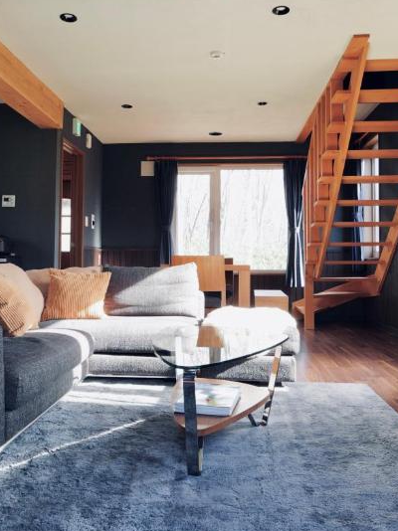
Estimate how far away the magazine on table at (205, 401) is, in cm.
216.2
